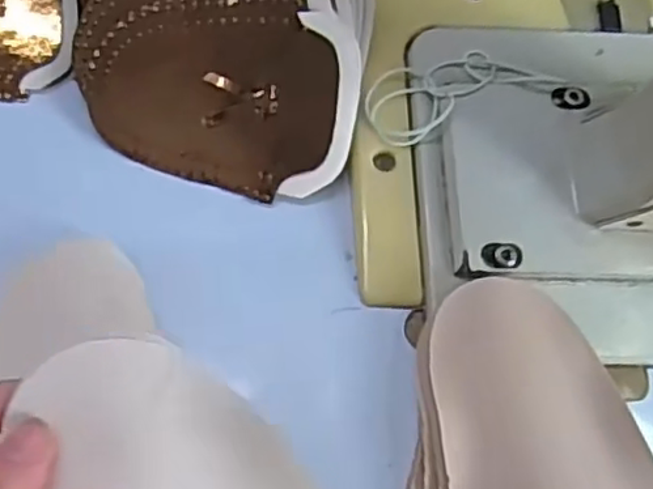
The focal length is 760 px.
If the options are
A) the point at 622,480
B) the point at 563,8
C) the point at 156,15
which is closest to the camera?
the point at 622,480

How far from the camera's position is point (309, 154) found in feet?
1.237

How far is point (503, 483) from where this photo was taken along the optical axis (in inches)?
12.64

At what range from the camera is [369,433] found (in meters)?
0.337

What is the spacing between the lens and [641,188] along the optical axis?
35.4cm

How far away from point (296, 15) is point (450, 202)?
0.385 feet

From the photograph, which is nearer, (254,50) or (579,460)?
(579,460)

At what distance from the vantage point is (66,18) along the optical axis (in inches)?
15.49

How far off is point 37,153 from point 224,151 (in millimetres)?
94

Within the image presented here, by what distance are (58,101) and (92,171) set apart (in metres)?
0.047

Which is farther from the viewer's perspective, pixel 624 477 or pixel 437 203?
pixel 437 203

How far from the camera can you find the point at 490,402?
335 mm

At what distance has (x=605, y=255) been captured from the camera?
37.9cm

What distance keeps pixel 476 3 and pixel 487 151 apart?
9.6 centimetres

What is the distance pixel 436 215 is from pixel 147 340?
0.188m

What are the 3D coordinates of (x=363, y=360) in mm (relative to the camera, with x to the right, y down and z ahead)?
(16, 53, 352)

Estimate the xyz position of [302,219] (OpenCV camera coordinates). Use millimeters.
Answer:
(-12, -13, 379)

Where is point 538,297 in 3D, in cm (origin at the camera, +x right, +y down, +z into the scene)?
(9.7, 2.5, 36.6)

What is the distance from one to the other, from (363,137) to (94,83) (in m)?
0.137

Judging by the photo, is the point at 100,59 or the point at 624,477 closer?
the point at 624,477

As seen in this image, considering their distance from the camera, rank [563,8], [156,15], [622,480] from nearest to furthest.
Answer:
[622,480], [156,15], [563,8]

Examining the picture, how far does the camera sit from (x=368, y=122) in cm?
39.0

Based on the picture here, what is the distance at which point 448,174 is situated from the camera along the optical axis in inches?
15.06
